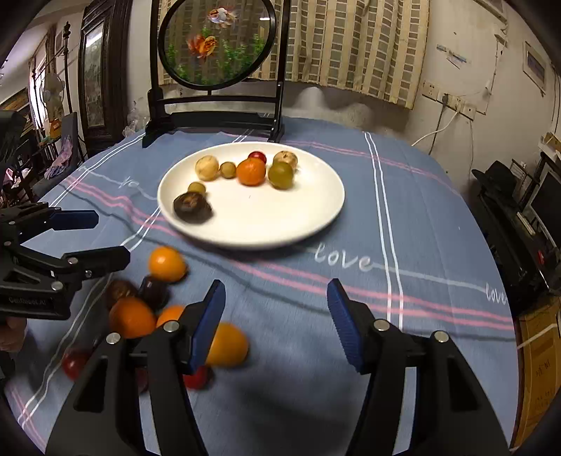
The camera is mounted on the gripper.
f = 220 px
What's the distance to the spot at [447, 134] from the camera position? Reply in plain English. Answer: It's roughly 30.2 in from the lens.
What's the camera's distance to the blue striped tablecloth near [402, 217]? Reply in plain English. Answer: The blue striped tablecloth near [402, 217] sits about 11.0 in away.
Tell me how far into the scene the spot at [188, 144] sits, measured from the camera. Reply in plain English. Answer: Depth: 16.8 in.
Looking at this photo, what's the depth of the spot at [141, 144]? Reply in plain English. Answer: Close to 17.9 in.
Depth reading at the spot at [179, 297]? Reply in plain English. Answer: Around 7.2 in.
